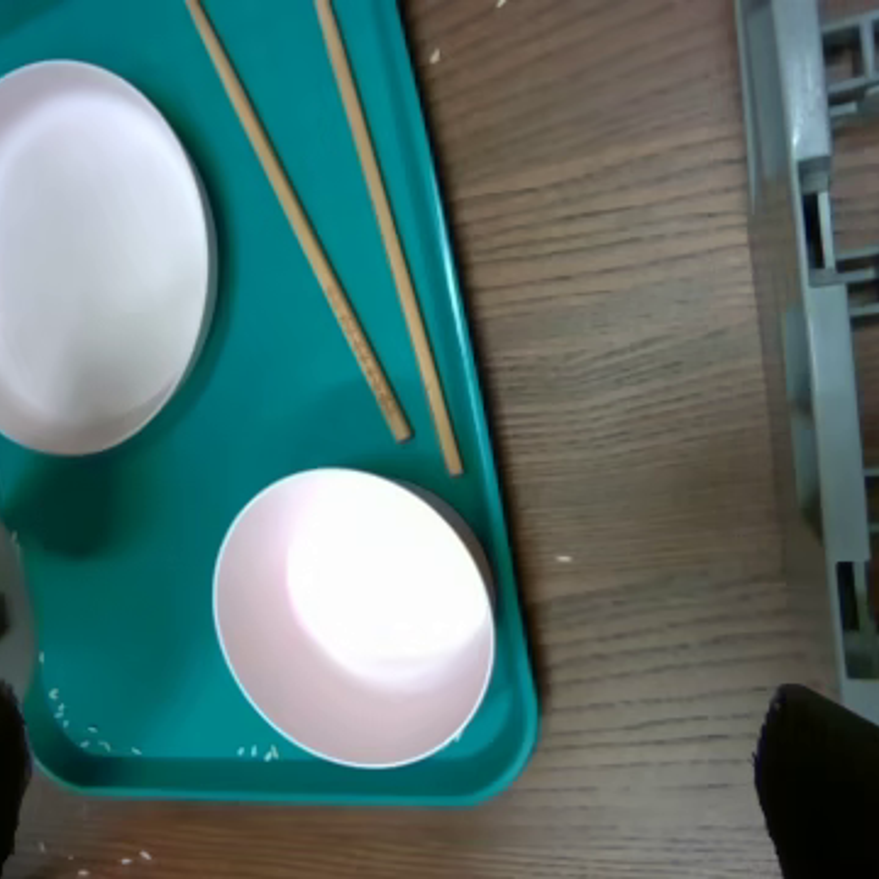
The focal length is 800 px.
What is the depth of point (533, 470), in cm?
32.0
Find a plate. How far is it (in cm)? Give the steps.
Location: (67, 252)
Edge pixels: (67, 62), (67, 455)
Size in the image = 455 - 62 = 393 px
Physical size ~ 18.5 cm
Distance = focal length * physical size / size in the image = 800 * 18.5 / 393 = 37.7 cm
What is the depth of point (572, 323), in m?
0.308
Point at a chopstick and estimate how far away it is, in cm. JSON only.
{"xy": [343, 313], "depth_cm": 33.7}
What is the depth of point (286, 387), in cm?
35.8
